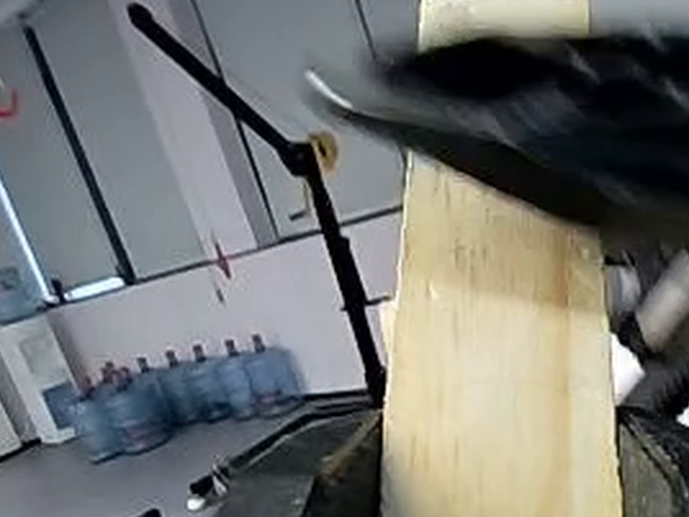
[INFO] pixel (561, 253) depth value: 100mm
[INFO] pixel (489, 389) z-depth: 92mm
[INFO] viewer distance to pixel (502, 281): 100mm
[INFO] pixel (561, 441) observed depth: 85mm
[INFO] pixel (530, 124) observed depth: 105mm
